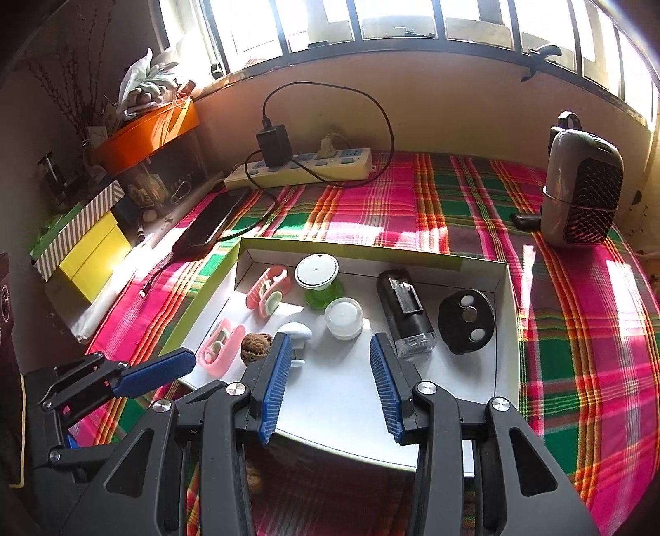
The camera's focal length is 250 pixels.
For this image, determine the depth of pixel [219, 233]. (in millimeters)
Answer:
Its depth is about 314 millimeters.
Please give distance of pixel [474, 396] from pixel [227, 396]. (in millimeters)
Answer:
About 148 millimeters apart.
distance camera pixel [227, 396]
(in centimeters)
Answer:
About 7.3 centimeters from the camera.
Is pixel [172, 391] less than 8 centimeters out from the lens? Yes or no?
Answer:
no
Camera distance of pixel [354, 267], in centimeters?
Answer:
About 21.6 centimeters.
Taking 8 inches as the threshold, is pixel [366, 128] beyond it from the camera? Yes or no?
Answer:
yes
